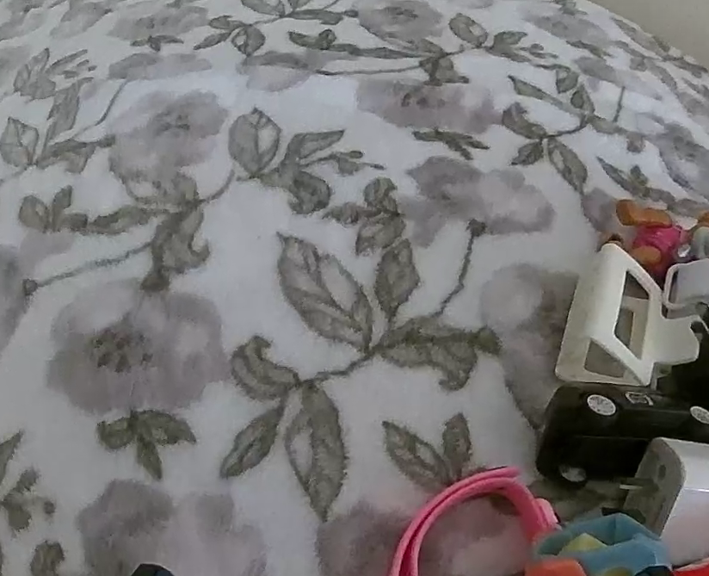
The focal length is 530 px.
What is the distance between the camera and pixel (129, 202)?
22.5 cm
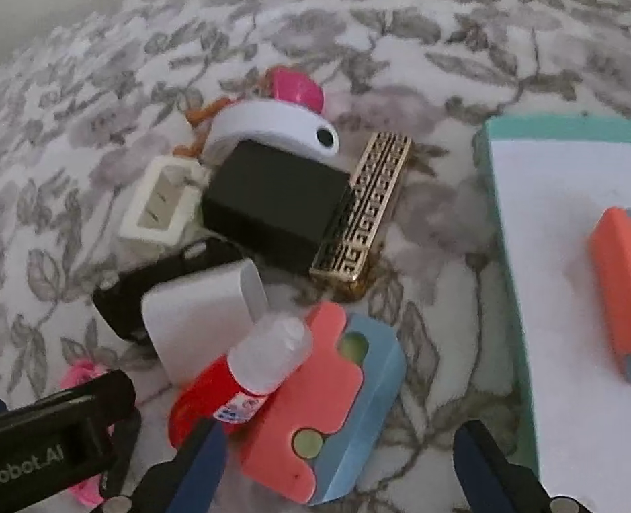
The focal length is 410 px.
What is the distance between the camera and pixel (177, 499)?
7.4 cm
